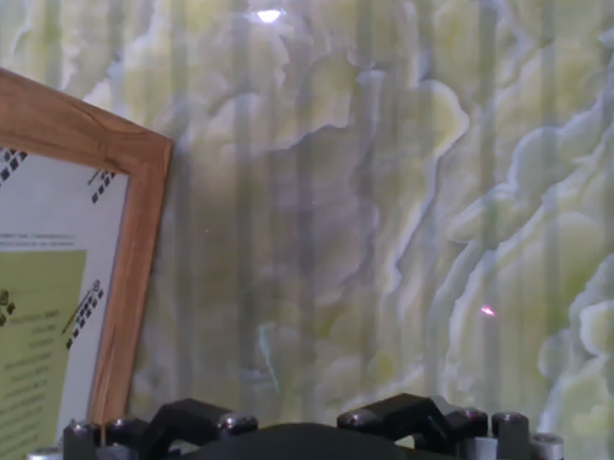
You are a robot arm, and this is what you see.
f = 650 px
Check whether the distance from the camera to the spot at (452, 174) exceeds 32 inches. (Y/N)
N
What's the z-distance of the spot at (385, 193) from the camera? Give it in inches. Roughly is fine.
17 inches
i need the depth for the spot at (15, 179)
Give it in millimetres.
288 millimetres
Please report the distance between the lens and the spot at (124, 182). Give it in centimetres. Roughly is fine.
38 centimetres
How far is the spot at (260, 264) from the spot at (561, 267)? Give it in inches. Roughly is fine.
8 inches
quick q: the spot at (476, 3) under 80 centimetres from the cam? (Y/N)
Y
